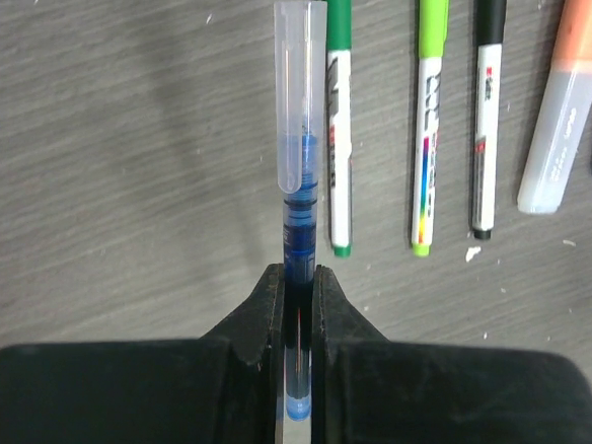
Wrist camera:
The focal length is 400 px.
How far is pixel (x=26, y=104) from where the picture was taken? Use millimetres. Roughly 169 mm.
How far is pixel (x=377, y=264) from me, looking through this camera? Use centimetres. Estimated at 22.1 cm.
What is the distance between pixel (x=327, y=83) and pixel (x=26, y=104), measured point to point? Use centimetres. ~13.0 cm
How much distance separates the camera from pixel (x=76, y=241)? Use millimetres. I'd say 191 mm.
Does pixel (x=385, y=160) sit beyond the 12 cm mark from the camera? Yes
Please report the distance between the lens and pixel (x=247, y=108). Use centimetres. Maybe 18.3 cm.
